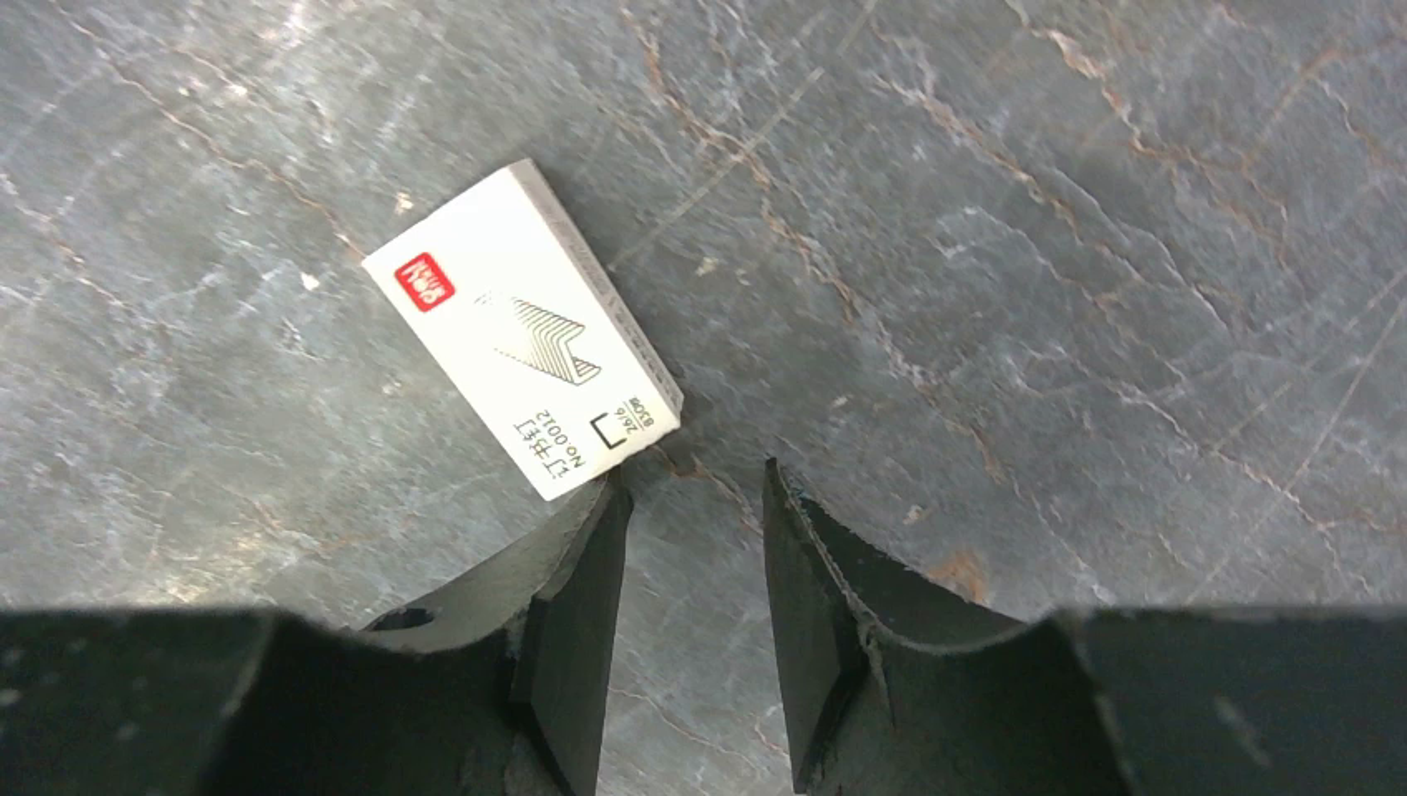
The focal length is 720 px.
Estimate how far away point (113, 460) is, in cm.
14.6
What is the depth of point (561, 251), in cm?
11.9
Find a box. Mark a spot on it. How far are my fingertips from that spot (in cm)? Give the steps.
Where the fingertips would meet: at (692, 481), depth ≈ 15.0 cm
Box: at (490, 277), depth ≈ 11.9 cm
Forward = object depth - fingertip depth = 11.9 - 15.0 = -3.1 cm
Right of the fingertips ≈ -3.3 cm
Down from the fingertips ≈ -3.7 cm
Straight-line distance = sqrt(forward^2 + right^2 + down^2) = sqrt((-3.1)^2 + (-3.3)^2 + (-3.7)^2) = 5.8 cm
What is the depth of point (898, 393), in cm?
15.0
